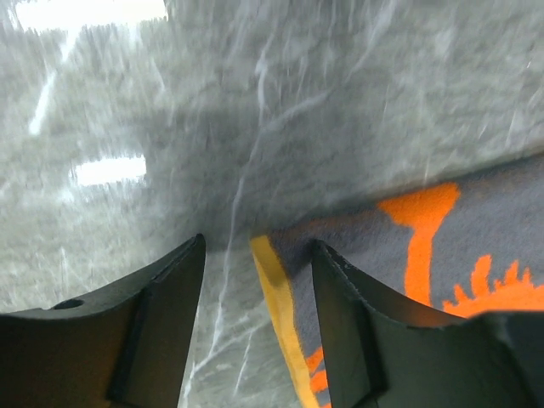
Give me the depth of point (406, 107). (in inches) Return JSON.
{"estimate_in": 5.4}

In this picture, how far from the camera is point (363, 376)? (in inches) Return JSON.
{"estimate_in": 2.7}

From where this photo was taken, how far away is point (377, 63)? (in inches) Return JSON.
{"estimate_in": 5.0}

By how much does the camera's distance to point (82, 236) exceed its distance to point (216, 77)? (in inches) Return JSON.
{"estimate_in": 0.9}

